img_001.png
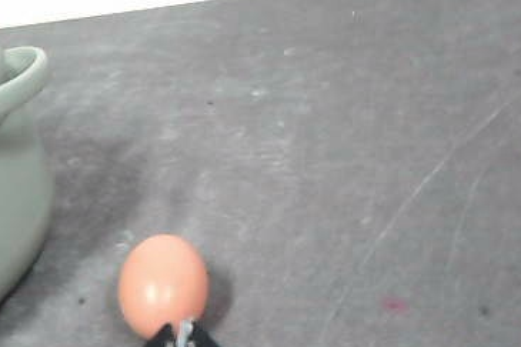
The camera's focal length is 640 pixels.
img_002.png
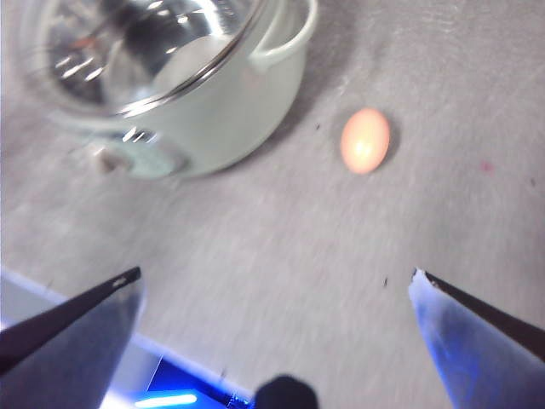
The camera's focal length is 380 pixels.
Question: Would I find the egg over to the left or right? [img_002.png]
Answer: Right.

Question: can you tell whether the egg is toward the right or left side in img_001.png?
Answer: Left.

